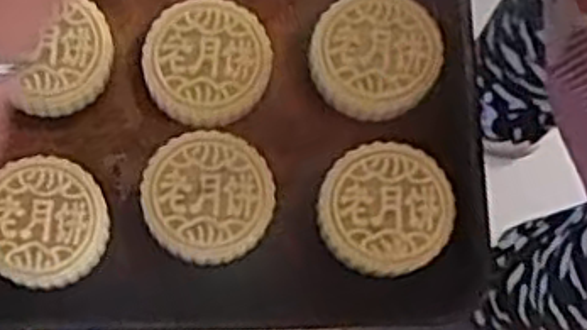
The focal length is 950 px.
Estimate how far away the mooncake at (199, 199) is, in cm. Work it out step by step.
Edge pixels: (139, 198), (277, 198)
Real span ≈ 7.6 cm
Span in pixels = 277 - 139 = 138 px
Depth = focal length * real span / span in pixels = 950 * 7.6 / 138 = 52.3 cm
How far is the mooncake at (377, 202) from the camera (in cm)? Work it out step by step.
Edge pixels: (316, 210), (455, 210)
Real span ≈ 7.6 cm
Span in pixels = 455 - 316 = 139 px
Depth = focal length * real span / span in pixels = 950 * 7.6 / 139 = 51.9 cm
